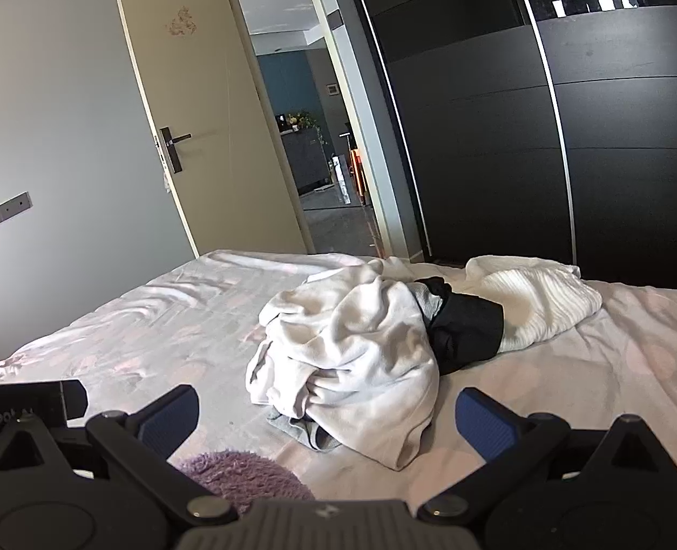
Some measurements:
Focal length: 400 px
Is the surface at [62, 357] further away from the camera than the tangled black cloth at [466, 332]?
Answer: Yes
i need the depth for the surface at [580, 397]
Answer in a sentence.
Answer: The surface at [580, 397] has a depth from the camera of 359 mm.
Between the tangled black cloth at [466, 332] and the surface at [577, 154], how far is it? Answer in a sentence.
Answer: The estimated distance from the tangled black cloth at [466, 332] to the surface at [577, 154] is 1178 mm.
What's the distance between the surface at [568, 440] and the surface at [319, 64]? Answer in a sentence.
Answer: Taking depth into account, the surface at [568, 440] and the surface at [319, 64] are 6142 mm apart.
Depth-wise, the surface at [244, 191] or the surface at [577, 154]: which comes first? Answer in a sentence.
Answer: In this photo, of the surface at [244, 191] and the surface at [577, 154], the one closer to the camera is the surface at [577, 154].
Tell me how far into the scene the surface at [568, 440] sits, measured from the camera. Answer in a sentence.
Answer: The distance from the camera to the surface at [568, 440] is 76 mm.
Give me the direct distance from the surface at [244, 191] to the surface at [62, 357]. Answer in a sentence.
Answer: Measured point to point, the surface at [244, 191] and the surface at [62, 357] are 1589 mm apart.
